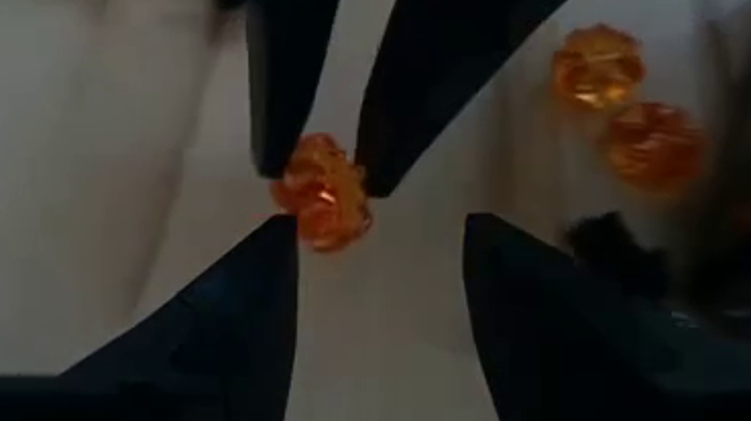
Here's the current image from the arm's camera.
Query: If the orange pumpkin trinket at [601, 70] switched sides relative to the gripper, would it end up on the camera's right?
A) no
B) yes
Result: A
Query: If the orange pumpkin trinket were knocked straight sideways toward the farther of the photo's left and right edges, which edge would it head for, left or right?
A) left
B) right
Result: A
